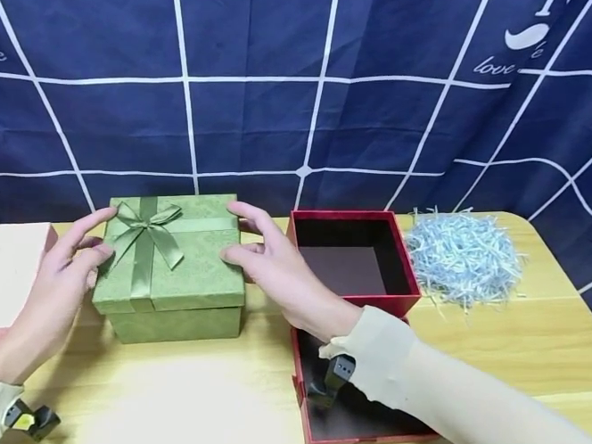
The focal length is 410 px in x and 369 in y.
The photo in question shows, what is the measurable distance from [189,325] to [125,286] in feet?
0.361

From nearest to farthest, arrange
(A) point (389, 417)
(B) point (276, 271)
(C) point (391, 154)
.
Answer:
(B) point (276, 271) → (A) point (389, 417) → (C) point (391, 154)

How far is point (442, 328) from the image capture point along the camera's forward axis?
1.935ft

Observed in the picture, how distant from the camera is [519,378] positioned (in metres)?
0.549

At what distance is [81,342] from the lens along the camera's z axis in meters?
0.502

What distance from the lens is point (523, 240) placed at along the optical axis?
72.2 cm

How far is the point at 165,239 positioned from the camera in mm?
444

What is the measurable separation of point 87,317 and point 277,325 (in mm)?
249

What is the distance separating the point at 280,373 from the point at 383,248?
0.819 feet

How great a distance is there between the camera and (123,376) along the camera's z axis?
1.593 ft

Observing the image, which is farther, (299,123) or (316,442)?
(299,123)

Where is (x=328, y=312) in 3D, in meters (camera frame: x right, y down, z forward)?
(0.029, 0.091, 0.381)

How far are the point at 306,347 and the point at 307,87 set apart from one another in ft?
1.126

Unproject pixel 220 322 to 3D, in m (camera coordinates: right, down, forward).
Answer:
(-0.090, 0.131, 0.484)

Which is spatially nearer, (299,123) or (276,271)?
(276,271)

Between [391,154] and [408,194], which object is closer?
[391,154]

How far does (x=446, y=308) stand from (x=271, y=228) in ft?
1.060

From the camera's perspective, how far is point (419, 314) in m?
0.603

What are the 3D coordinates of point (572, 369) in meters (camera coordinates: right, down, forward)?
(0.361, 0.215, 0.572)

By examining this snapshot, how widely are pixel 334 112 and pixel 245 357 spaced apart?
1.190 feet

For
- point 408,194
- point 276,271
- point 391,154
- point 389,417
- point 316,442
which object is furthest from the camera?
point 408,194

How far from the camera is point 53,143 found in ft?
1.616

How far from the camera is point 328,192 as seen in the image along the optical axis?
2.164 feet
